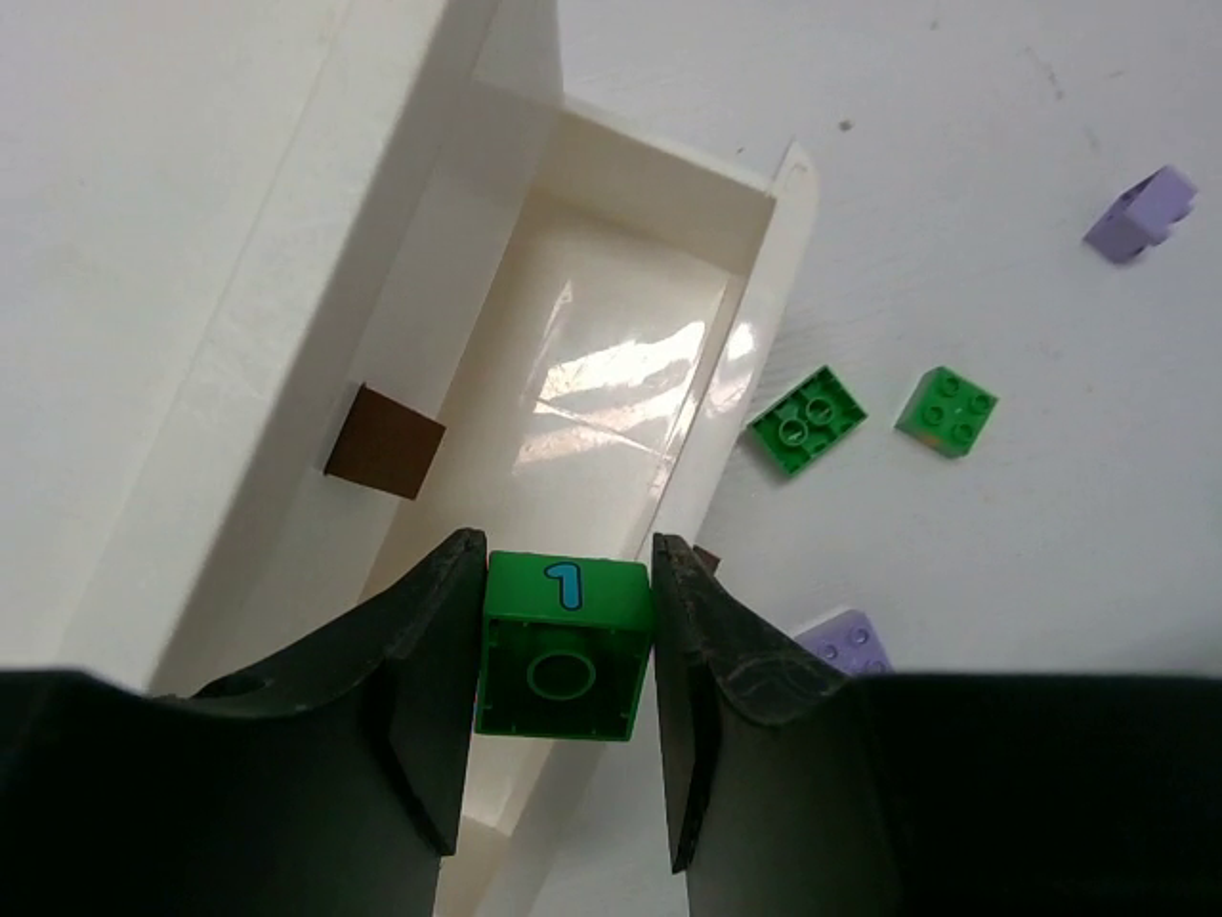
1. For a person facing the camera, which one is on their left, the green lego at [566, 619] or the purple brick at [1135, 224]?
The purple brick.
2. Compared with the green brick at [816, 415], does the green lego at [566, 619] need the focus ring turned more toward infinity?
No.
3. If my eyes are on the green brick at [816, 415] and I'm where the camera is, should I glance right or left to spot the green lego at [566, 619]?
Left.
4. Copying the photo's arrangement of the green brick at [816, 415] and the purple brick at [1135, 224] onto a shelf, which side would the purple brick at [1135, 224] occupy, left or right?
Right.
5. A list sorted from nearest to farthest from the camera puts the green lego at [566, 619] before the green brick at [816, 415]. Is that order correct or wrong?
Correct.
